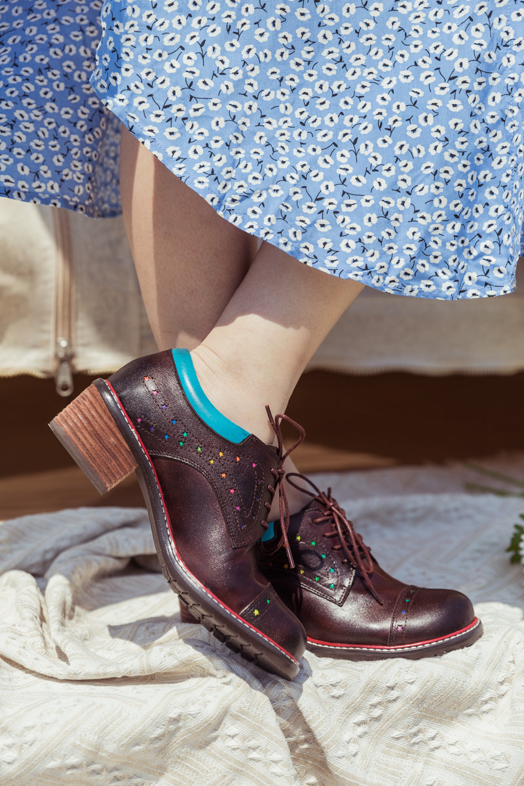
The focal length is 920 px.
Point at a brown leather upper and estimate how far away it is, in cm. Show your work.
Pixel: (209, 492)
Edges: (141, 358), (297, 657)
Span in pixels = sqrt((297 - 141)**2 + (657 - 358)**2) = 337 px
Actual span ~ 24.8 cm
Distance from the camera = focal length * actual span / span in pixels = 920 * 24.8 / 337 = 67.7 cm
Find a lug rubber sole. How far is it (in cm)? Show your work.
Pixel: (111, 466)
Edges: (75, 400), (285, 678)
Span in pixels = sqrt((285 - 75)**2 + (678 - 400)**2) = 348 px
Actual span ~ 25.5 cm
Distance from the camera = focal length * actual span / span in pixels = 920 * 25.5 / 348 = 67.4 cm
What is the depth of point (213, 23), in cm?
64.0
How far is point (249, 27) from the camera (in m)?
0.644
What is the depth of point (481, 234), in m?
0.671
